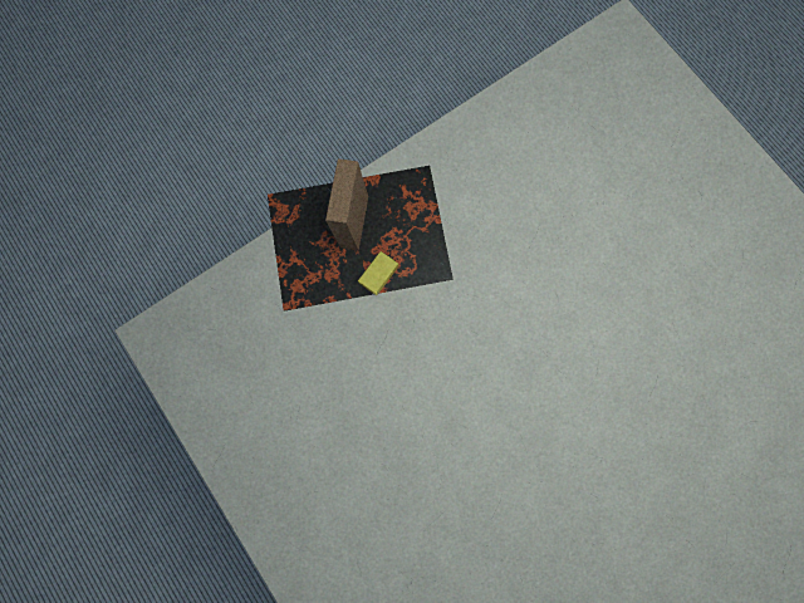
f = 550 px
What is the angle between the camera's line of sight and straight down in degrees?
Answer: 12
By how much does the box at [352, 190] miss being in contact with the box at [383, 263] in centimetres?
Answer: 4
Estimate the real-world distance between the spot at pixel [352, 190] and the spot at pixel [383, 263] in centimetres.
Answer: 15
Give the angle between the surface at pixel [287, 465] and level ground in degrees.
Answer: 0
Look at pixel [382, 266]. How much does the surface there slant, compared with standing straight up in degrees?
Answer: 90
